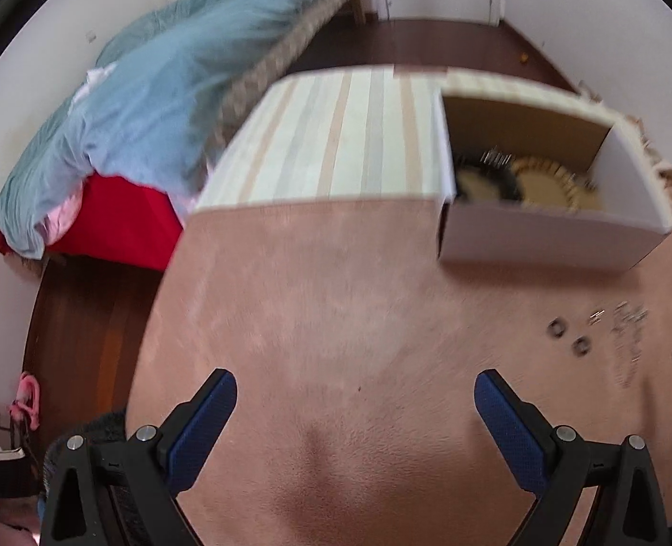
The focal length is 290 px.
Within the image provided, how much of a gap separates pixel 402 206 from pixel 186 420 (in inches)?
8.33

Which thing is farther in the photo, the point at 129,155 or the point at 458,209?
the point at 129,155

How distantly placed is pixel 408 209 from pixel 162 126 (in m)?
0.31

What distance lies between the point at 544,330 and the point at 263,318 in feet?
0.67

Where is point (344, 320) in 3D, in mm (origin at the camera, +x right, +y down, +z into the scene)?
(5, 32, 199)

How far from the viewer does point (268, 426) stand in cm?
17.6

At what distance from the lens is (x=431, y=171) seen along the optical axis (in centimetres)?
24.2

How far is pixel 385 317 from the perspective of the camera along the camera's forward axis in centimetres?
19.4

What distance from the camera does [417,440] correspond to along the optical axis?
0.15 m

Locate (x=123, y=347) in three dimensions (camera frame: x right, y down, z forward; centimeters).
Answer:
(-71.8, 23.7, 77.1)

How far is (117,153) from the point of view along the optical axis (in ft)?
0.91

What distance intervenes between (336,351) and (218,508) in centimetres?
15.5

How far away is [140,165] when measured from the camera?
29.6 cm

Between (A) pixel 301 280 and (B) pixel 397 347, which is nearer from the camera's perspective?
(B) pixel 397 347

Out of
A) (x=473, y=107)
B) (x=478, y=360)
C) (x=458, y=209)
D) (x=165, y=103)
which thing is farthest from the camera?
(x=165, y=103)

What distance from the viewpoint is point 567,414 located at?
5.26 inches

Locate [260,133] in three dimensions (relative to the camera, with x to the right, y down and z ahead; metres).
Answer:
(-0.094, -0.170, 0.321)

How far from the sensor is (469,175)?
22.8 cm

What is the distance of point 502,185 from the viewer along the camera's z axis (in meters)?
0.20

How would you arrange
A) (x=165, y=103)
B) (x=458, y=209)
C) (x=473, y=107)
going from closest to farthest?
(x=458, y=209) → (x=473, y=107) → (x=165, y=103)

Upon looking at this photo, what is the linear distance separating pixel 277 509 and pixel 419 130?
1.158ft

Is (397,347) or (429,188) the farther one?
(429,188)

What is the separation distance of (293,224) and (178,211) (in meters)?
0.27
